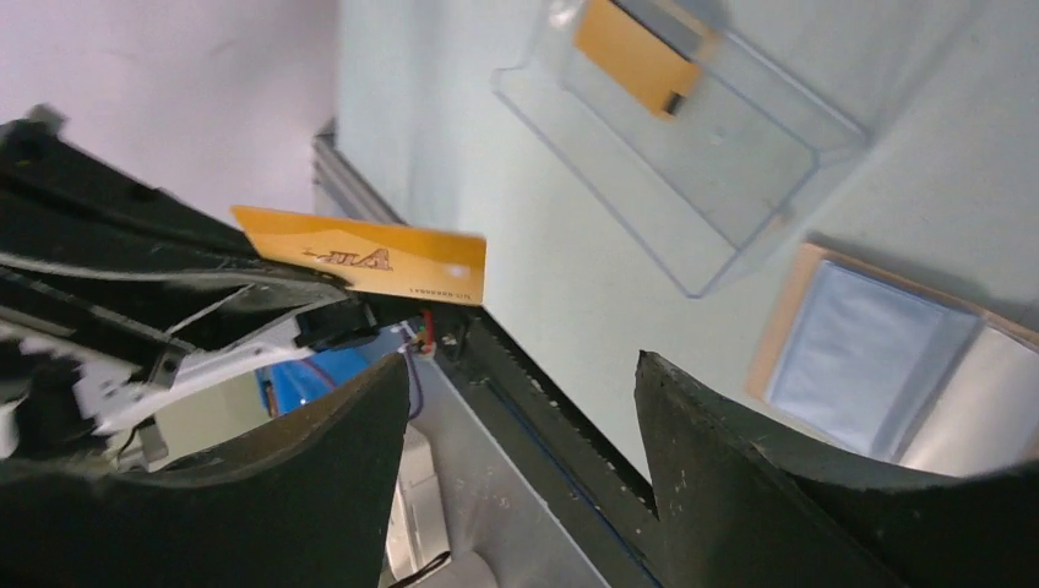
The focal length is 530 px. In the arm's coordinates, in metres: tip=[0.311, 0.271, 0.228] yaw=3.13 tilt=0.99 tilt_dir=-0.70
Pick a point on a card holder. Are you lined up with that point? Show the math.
Card holder: at (858, 361)
Where the gripper would land if lowered straight down: (822, 250)
Offset right in the image ≈ 0.027 m
Offset up in the image ≈ -0.056 m
Image right, in the arm's axes = (cos(yaw), sin(yaw)) = (cos(3.13), sin(3.13)) = (-1.000, 0.012)
Image up, in the arm's axes = (-sin(yaw), cos(yaw)) = (-0.012, -1.000)
Move = offset right * image right + offset up * image up = 0.027 * (-1.000, 0.012) + (-0.056) * (-0.012, -1.000) = (-0.026, 0.056) m
New position = tip + move = (0.311, 0.271) + (-0.026, 0.056) = (0.285, 0.327) m
Length of the move = sqrt((-0.026)^2 + 0.056^2) = 0.062 m
Lined up (within 0.02 m)? 0.062 >= 0.02, so no
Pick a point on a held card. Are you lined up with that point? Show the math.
Held card: at (362, 254)
Where the gripper would land if lowered straight down: (822, 250)
Offset right in the image ≈ -0.071 m
Offset up in the image ≈ 0.018 m
Image right, in the arm's axes = (cos(yaw), sin(yaw)) = (cos(3.13), sin(3.13)) = (-1.000, 0.012)
Image up, in the arm's axes = (-sin(yaw), cos(yaw)) = (-0.012, -1.000)
Move = offset right * image right + offset up * image up = -0.071 * (-1.000, 0.012) + 0.018 * (-0.012, -1.000) = (0.071, -0.019) m
New position = tip + move = (0.311, 0.271) + (0.071, -0.019) = (0.382, 0.252) m
Length of the move = sqrt(0.071^2 + (-0.019)^2) = 0.073 m
Lined up (within 0.02 m)? 0.073 >= 0.02, so no
